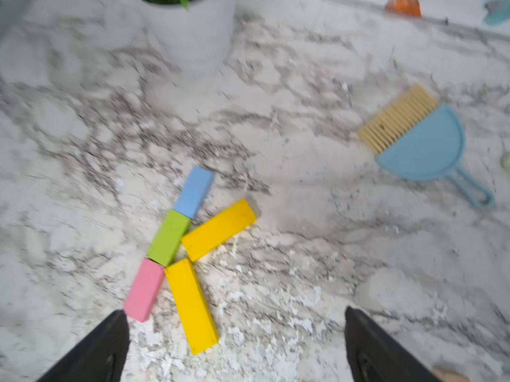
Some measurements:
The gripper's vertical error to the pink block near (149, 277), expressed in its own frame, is 12.2 centimetres down.
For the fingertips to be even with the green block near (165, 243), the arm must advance 16.7 centimetres.
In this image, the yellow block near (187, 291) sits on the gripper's left.
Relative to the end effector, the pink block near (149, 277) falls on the left.
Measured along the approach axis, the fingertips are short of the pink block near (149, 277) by 14.3 centimetres.
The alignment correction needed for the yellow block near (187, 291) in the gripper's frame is 5.0 centimetres to the left and 12.8 centimetres down.
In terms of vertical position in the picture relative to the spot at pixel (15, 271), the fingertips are further down.
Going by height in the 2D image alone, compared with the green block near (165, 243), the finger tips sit lower.
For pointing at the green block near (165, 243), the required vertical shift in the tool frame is down.
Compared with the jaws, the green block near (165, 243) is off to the left.
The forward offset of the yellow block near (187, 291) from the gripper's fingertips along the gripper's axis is 13.0 centimetres.
